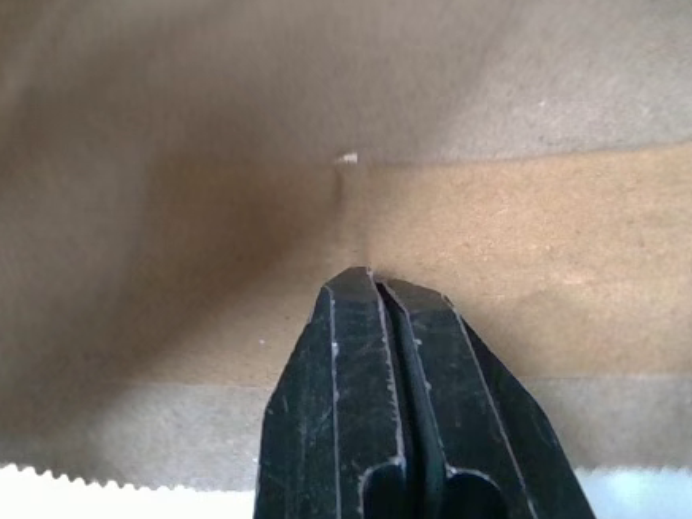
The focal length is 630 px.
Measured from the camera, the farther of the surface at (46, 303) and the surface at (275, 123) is the surface at (275, 123).
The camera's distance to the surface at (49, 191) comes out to 115 millimeters.
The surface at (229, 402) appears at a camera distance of 96 millimeters.
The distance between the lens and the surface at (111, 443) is 95 millimeters.
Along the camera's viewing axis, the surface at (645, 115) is 119 millimeters out.
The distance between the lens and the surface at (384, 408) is 65 millimeters.
